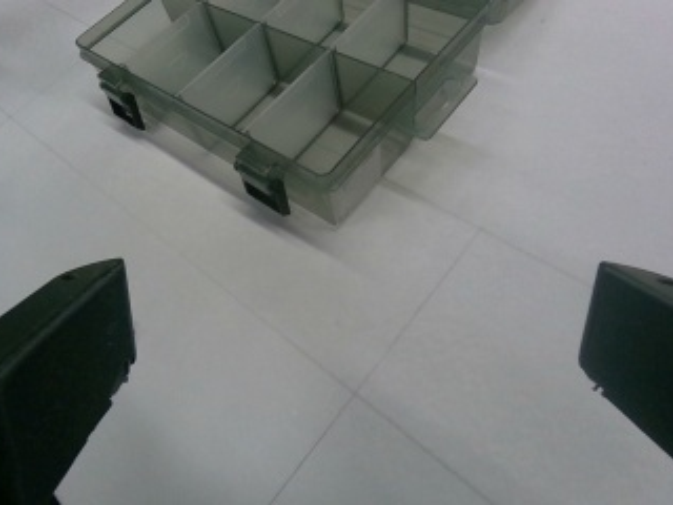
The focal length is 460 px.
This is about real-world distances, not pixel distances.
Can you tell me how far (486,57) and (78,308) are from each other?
25.8 cm

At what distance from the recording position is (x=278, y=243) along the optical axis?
22.4cm

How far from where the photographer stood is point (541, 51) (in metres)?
0.257

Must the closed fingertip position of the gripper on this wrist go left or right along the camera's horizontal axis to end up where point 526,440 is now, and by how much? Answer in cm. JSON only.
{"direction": "right", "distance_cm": 6.6}

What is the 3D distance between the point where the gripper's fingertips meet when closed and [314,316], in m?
0.094

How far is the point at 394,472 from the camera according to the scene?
0.169 meters

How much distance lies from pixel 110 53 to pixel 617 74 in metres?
0.289

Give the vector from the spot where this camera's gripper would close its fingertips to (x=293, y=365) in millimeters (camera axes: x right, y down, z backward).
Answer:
(-21, 41, -81)

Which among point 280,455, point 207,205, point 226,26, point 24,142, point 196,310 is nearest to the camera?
point 280,455

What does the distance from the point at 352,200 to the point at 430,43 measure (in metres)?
0.124

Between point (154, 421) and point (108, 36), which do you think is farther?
point (108, 36)

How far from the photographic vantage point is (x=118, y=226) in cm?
24.4

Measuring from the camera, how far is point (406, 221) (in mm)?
218

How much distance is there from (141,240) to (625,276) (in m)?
0.218

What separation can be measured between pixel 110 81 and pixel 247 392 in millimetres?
188

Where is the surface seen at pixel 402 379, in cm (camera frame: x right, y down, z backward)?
(2.6, 5.1, -18.5)

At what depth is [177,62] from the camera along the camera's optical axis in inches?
10.49

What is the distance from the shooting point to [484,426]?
173 millimetres

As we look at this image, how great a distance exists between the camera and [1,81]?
0.326 metres

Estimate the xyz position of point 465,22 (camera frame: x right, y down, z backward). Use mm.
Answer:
(66, -118, -236)

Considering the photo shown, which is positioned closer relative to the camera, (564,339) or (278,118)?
(564,339)

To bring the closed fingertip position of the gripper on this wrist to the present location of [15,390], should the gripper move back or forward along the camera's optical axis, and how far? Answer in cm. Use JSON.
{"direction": "back", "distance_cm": 5.7}

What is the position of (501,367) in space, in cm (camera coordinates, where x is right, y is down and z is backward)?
(6.4, 4.5, -18.2)

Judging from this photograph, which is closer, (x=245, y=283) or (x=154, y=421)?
(x=154, y=421)

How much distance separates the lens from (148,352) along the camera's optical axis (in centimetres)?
20.6

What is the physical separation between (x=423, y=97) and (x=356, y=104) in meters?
0.049

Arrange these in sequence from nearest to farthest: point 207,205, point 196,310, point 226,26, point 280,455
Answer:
1. point 280,455
2. point 196,310
3. point 207,205
4. point 226,26
